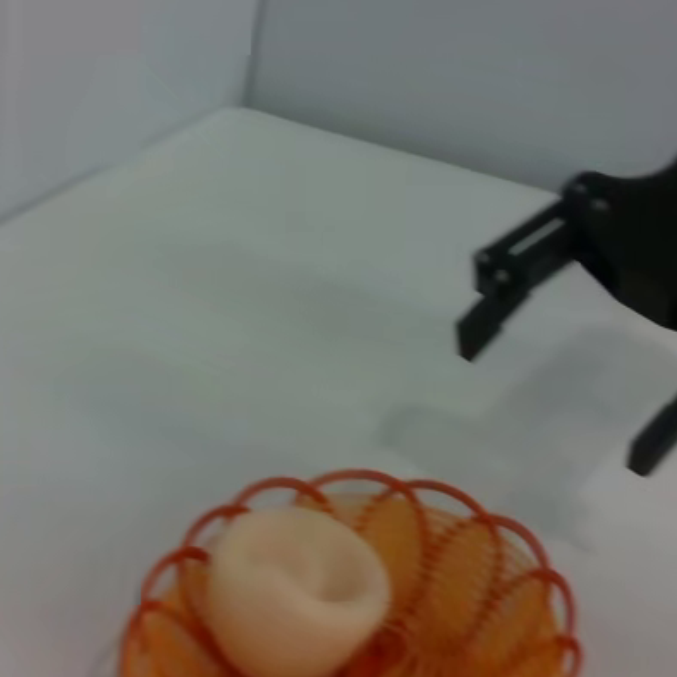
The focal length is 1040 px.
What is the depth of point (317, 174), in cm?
82.5
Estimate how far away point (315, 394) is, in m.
0.54
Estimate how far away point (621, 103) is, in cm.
85.9
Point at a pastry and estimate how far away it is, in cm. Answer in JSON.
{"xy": [292, 595], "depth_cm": 33.0}
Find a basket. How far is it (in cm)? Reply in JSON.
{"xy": [511, 634], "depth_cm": 36.5}
